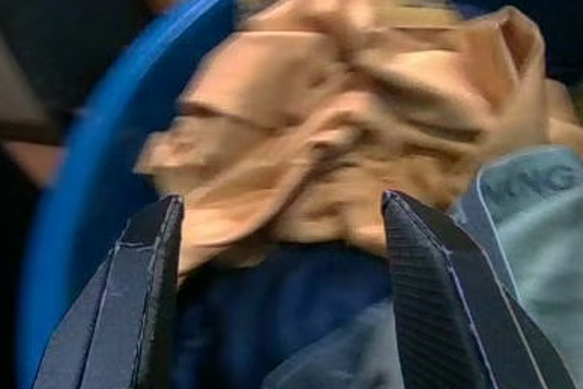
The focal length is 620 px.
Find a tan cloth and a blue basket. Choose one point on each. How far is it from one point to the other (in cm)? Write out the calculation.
Tan cloth: at (334, 102), depth ≈ 24.3 cm
Blue basket: at (77, 227), depth ≈ 23.8 cm
Gap across the image ≈ 11.2 cm
Depth gap = 24.3 − 23.8 = 0.5 cm
Straight-line distance = √(gap across the image² + depth gap²) = √(11.2² + 0.5²) = 11.2 cm
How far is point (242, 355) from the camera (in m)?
0.20
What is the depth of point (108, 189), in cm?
25.3
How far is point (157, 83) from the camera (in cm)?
27.0
